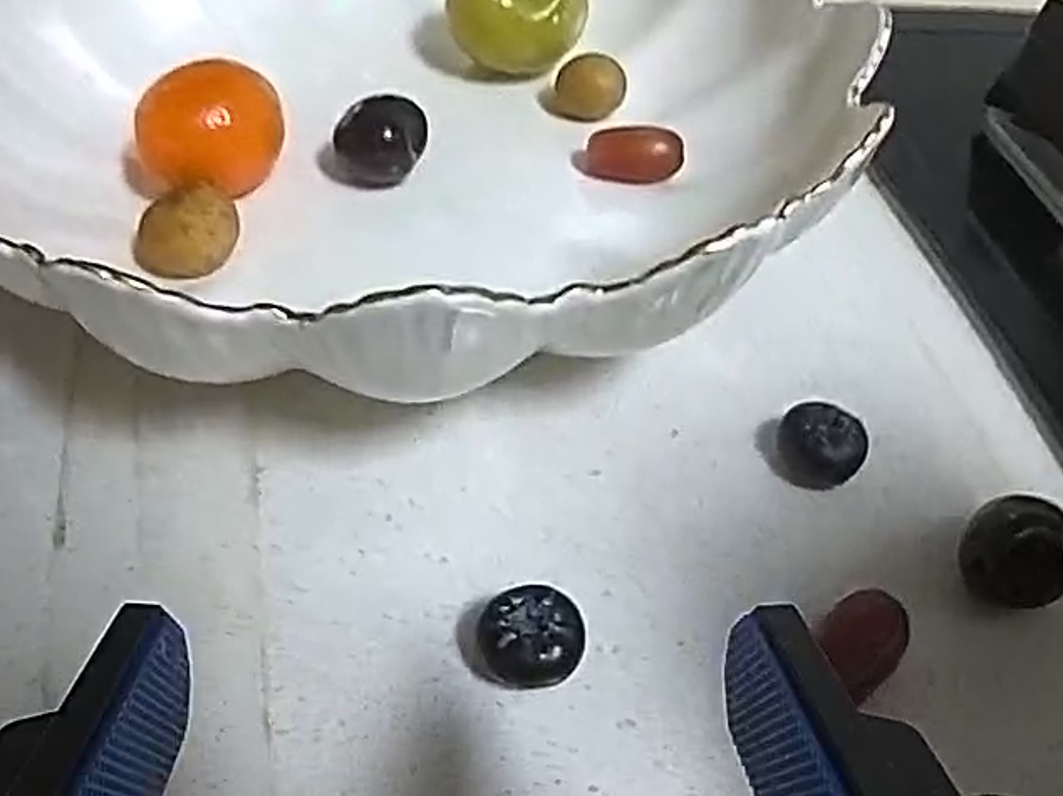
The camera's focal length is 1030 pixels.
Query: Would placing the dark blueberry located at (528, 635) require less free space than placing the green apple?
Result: yes
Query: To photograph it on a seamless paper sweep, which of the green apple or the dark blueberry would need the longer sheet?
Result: the green apple
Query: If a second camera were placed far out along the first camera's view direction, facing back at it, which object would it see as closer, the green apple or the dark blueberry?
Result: the green apple
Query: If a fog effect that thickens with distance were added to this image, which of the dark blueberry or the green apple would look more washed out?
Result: the green apple
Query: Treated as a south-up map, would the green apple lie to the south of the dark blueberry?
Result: yes
